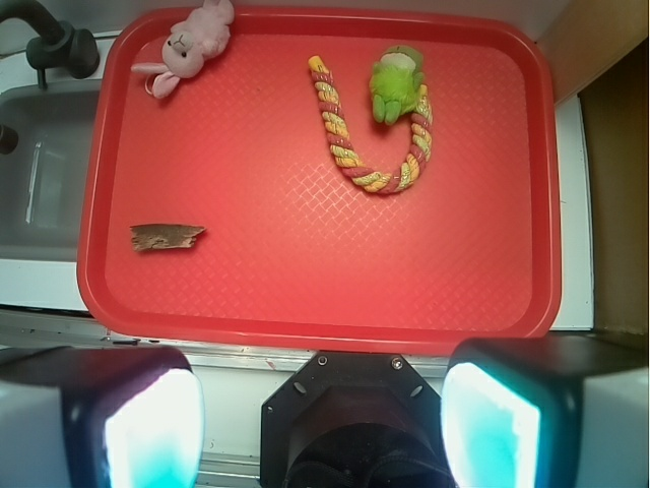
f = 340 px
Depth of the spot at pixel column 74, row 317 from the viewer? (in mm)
302 millimetres from the camera.
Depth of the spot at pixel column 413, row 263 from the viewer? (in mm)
293 millimetres from the camera.
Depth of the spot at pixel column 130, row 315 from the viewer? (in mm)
292 millimetres from the camera.
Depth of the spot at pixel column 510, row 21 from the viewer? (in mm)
295 millimetres from the camera.
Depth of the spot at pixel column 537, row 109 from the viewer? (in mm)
294 millimetres from the camera.
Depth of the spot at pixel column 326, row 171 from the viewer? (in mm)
302 millimetres from the camera.
